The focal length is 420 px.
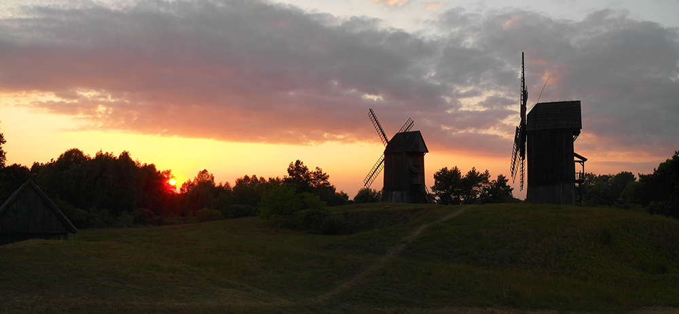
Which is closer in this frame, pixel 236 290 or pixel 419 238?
pixel 236 290

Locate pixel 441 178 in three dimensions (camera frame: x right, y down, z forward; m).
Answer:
(15.59, 3.26, 64.38)

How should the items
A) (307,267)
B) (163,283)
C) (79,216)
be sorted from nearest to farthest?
(163,283) → (307,267) → (79,216)

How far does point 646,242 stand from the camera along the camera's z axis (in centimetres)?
3225

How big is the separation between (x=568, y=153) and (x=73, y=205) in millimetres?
76461

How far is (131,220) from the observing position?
70812 millimetres

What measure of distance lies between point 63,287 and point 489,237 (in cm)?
2940

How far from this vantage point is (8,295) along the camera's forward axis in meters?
15.3

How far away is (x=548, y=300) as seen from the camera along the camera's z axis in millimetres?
22938

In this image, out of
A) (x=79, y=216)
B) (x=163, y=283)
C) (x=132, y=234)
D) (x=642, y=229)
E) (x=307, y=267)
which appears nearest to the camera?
(x=163, y=283)

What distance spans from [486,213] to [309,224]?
69.3 feet

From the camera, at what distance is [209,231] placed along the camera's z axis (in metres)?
47.8

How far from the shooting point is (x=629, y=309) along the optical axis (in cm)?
2173

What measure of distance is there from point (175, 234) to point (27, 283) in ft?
93.7

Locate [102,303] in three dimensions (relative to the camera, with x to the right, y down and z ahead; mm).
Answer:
(-8775, 5426, 15648)

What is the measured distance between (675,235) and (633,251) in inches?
207

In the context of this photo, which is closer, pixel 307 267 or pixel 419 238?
pixel 307 267

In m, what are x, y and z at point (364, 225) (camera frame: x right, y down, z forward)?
(2.84, 7.83, 48.41)

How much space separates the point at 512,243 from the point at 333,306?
1880 centimetres

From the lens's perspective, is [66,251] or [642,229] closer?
[66,251]

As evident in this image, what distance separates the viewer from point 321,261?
3023cm

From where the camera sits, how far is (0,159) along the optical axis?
55188 mm

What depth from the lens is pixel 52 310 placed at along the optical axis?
1425cm
